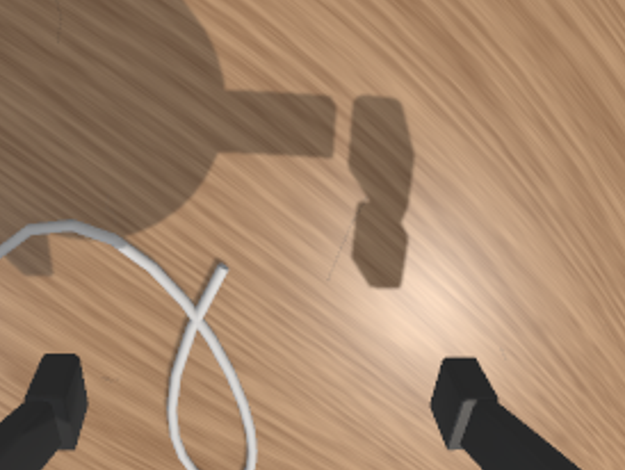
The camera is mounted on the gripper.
In camera coordinates, the surface at x=580, y=106 has a depth of 170 millimeters.
The segment joining the surface at x=534, y=379 and the surface at x=85, y=288 has a length of 176 millimeters.
The real-world distance between the surface at x=416, y=10 and the surface at x=297, y=391 is approximately 137 millimeters.
The surface at x=297, y=391 lies at roughly 201 millimeters from the camera.
The z-distance from the camera to the surface at x=534, y=379 is 211 millimeters.
In camera coordinates, the surface at x=375, y=7 has a depth of 154 millimeters.
